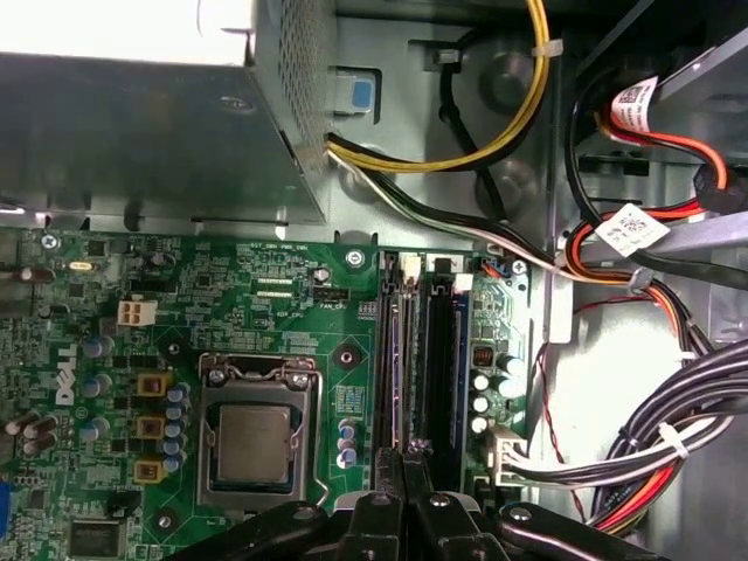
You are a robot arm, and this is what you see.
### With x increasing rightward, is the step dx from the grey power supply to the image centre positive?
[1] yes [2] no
1

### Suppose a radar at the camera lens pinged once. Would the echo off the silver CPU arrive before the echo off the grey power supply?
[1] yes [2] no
2

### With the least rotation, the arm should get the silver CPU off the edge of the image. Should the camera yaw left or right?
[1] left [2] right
2

